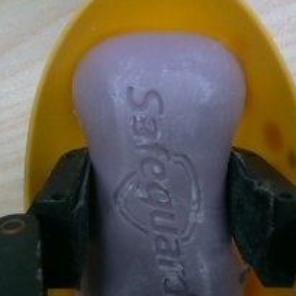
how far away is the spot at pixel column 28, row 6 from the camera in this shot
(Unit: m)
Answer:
Somewhere near 0.143 m.
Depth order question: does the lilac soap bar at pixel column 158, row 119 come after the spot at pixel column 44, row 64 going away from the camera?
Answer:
Nope
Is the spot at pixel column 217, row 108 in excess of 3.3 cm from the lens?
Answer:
Yep
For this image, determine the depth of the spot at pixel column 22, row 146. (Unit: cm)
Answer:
I'd estimate 14.5 cm.
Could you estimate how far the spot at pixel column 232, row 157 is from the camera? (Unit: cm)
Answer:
Roughly 9.1 cm from the viewpoint.
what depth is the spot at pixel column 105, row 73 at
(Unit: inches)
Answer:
Its depth is about 3.1 in.
